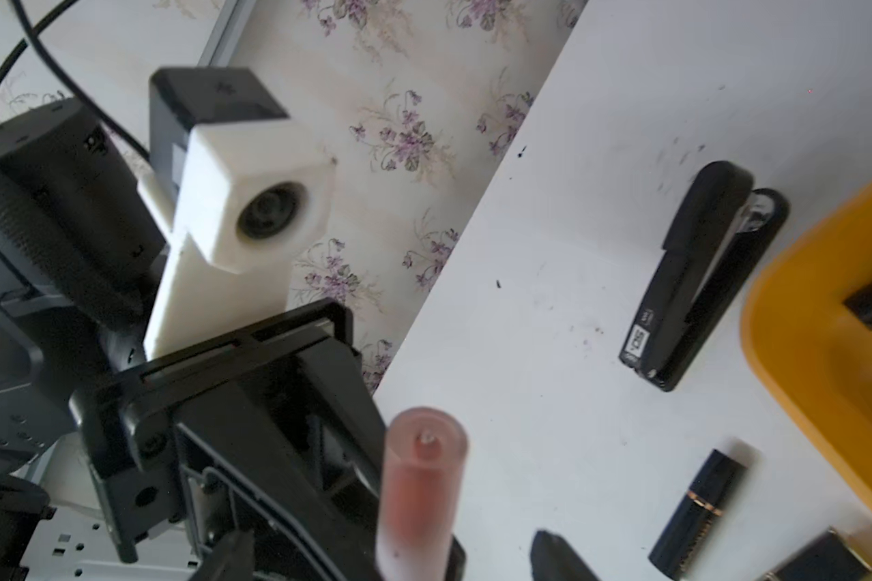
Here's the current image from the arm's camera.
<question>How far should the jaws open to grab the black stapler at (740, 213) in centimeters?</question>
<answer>5.8 cm wide.</answer>
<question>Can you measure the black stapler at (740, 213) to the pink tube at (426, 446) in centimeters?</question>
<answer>Roughly 33.2 cm.</answer>
